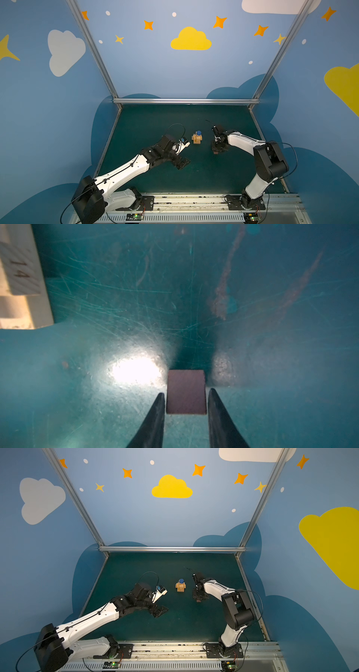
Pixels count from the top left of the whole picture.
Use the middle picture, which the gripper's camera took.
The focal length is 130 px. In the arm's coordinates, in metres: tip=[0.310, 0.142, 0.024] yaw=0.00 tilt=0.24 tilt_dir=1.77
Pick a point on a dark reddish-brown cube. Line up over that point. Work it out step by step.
Dark reddish-brown cube: at (186, 385)
Going straight down, the gripper lands at: (178, 398)
Gap right in the image ~ 0.005 m
Gap up in the image ~ 0.010 m
Image right, in the arm's axes = (cos(yaw), sin(yaw)) = (cos(0.00), sin(0.00)) = (1.000, 0.000)
Image up, in the arm's axes = (-sin(yaw), cos(yaw)) = (0.000, 1.000)
Move = gap right * image right + gap up * image up = 0.005 * (1.000, 0.000) + 0.010 * (0.000, 1.000) = (0.005, 0.010) m
New position = tip + move = (0.310, 0.142) + (0.005, 0.010) = (0.315, 0.152) m
Distance to move = sqrt(0.005**2 + 0.010**2) = 0.011 m
Lined up already (within 0.02 m)? 0.011 < 0.02, so yes
